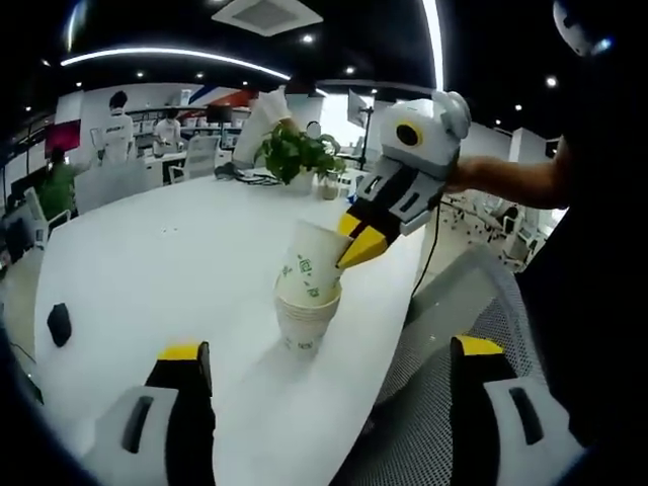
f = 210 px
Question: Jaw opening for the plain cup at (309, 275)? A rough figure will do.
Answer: approx. 2 inches

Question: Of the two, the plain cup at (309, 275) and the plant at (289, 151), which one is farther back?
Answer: the plant

